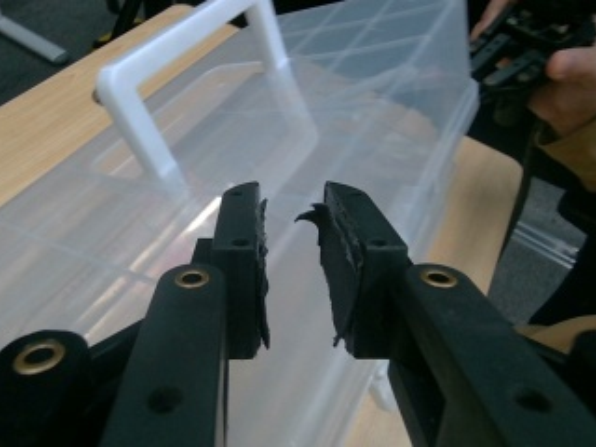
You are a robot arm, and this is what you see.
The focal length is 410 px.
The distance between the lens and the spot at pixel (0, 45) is 146.3 centimetres.
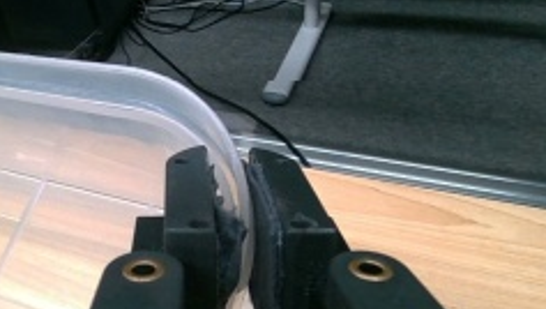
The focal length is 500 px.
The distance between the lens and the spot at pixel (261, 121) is 135.4 centimetres.
